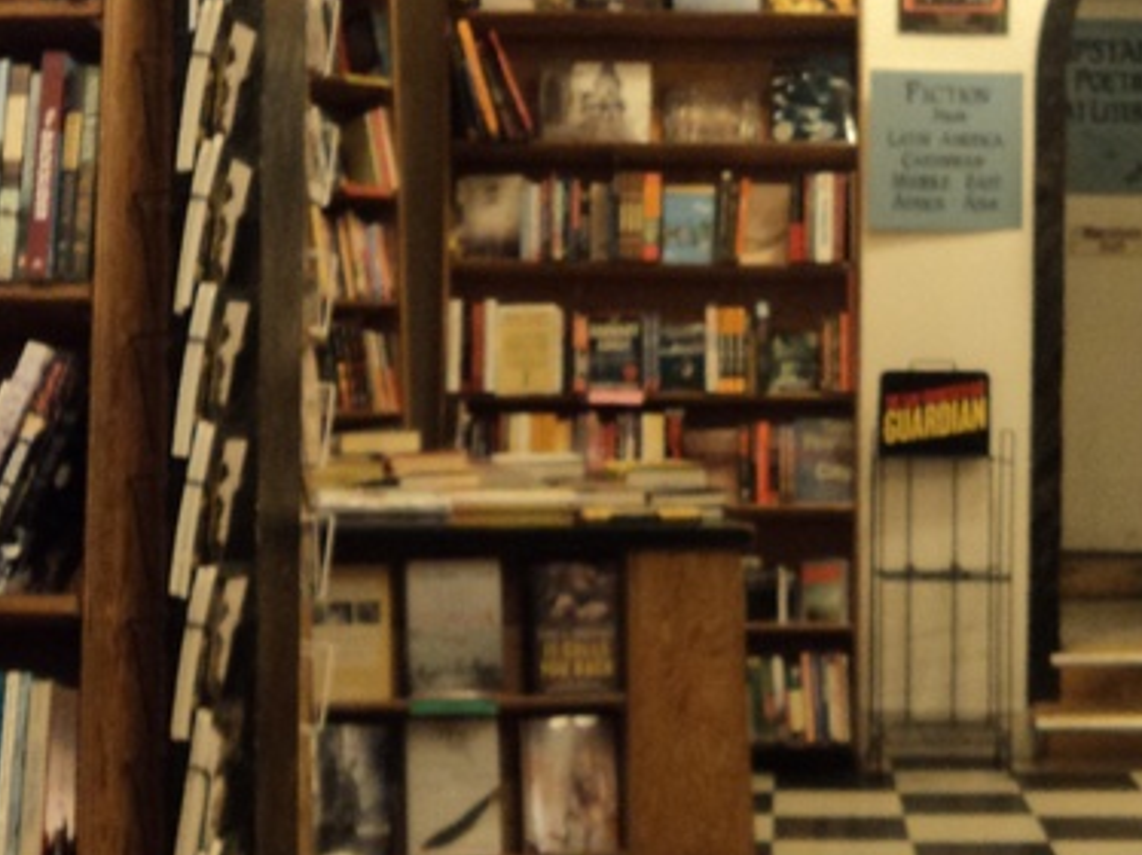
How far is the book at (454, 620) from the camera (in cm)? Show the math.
Edges: (454, 560), (454, 699)
Physical size ≈ 27.6 cm
Size in the image = 699 - 560 = 139 px
Focal length ≈ 1960 px
Depth = focal length × physical size / size in the image = 1960 × 27.6 / 139 = 389.2 cm
